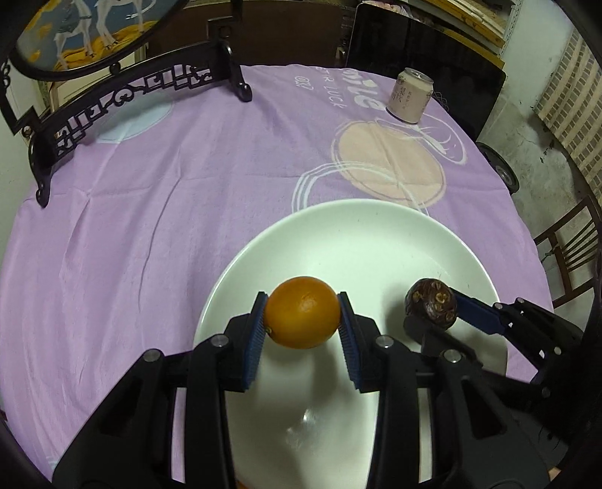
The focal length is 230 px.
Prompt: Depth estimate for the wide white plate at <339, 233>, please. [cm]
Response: About 18.5 centimetres

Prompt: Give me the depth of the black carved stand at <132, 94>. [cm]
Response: About 23.3 centimetres

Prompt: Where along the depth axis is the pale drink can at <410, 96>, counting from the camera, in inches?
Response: About 11.5 inches

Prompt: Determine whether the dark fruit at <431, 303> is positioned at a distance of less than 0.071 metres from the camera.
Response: No

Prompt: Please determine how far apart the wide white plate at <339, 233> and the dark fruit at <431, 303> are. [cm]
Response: About 9.0 centimetres

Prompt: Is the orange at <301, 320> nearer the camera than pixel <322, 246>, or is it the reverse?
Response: The orange at <301, 320>

